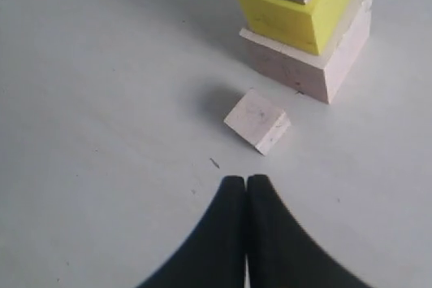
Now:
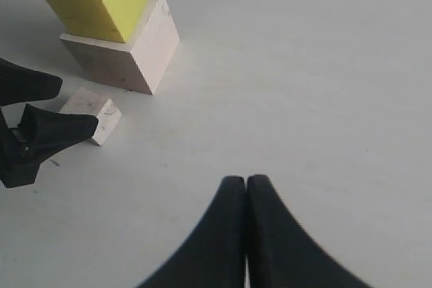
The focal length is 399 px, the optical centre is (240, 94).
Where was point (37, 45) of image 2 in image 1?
[202, 15]
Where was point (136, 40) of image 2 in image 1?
[333, 53]
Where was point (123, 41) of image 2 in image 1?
[316, 54]
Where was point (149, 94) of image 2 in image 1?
[325, 103]
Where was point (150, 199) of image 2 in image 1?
[316, 238]
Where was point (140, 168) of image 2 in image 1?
[306, 195]
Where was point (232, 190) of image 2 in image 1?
on the gripper
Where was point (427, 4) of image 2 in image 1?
out of view
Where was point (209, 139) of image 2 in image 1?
[396, 181]
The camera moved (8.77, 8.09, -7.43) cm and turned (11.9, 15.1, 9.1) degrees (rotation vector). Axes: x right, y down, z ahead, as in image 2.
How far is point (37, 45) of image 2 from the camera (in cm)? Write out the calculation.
Same point in image 1: (202, 15)
Lens distortion: small
Corrected for the turn = (202, 15) rotated by (-11.9, -15.1, -9.1) degrees = (86, 113)
Parallax in y = 113 - 45 = 68 px
Pixels from centre = 113 - 94 = 19 px
Depth = (focal length * move down - pixels from centre * move ahead) / parallax = (399 * 8.09 - 19 * (-7.43)) / 68 = (3227.91 - (-141.17)) / 68 = 3369.08 / 68 = 49.5 cm
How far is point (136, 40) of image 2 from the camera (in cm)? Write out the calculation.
Same point in image 1: (333, 53)
Lens distortion: small
Corrected for the turn = (333, 53) rotated by (-11.9, -15.1, -9.1) degrees = (225, 131)
Parallax in y = 131 - 40 = 91 px
Pixels from centre = 131 - 94 = 37 px
Depth = (focal length * move down - pixels from centre * move ahead) / parallax = (399 * 8.09 - 37 * (-7.43)) / 91 = (3227.91 - (-274.91)) / 91 = 3502.82 / 91 = 38.5 cm
